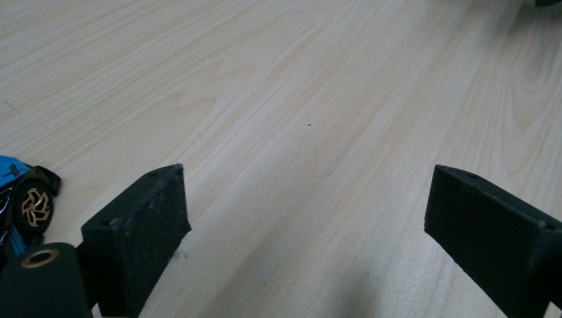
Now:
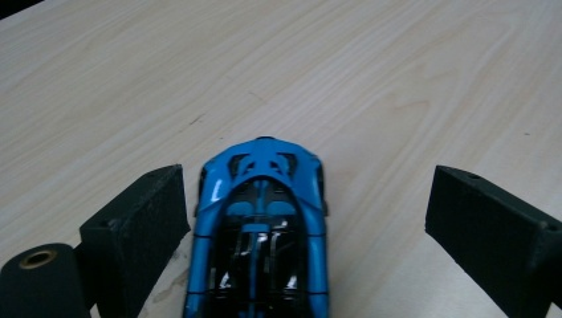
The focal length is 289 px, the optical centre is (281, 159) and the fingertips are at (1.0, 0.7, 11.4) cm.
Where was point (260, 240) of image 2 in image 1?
out of view
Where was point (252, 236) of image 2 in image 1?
out of view
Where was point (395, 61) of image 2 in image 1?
[192, 59]
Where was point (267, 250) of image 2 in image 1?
out of view
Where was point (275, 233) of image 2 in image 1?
out of view
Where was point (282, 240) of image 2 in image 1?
out of view
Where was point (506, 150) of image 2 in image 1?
[285, 143]
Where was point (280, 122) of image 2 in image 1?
[30, 134]
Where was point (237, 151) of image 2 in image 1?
out of view
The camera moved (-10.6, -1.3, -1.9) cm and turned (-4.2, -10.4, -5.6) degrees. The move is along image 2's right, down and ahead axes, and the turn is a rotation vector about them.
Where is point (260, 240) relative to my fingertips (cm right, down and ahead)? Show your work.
Same point in image 1: out of view, so can't triangulate
Depth: about 12.5 cm
Right of the camera = (x - centre x) * depth / focal length = (260 - 281) * 12.5 / 289 = -0.9 cm
Down from the camera = (y - centre y) * depth / focal length = (240 - 159) * 12.5 / 289 = 3.5 cm
Offset = (right, down, depth) - fingertips = (-0.9, 3.5, 12.5) - (1.0, 0.7, 11.4) = (-1.9, 2.8, 1.1) cm
Would the fingertips close on that exact spot? no
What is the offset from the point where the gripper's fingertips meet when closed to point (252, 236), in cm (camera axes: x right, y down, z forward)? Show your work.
Same point in image 1: out of view, so can't triangulate
Depth: about 12.6 cm
Right of the camera = (x - centre x) * depth / focal length = (252 - 281) * 12.6 / 289 = -1.3 cm
Down from the camera = (y - centre y) * depth / focal length = (236 - 159) * 12.6 / 289 = 3.4 cm
Offset = (right, down, depth) - fingertips = (-1.3, 3.4, 12.6) - (1.0, 0.7, 11.4) = (-2.3, 2.7, 1.2) cm
Would the fingertips close on that exact spot? no
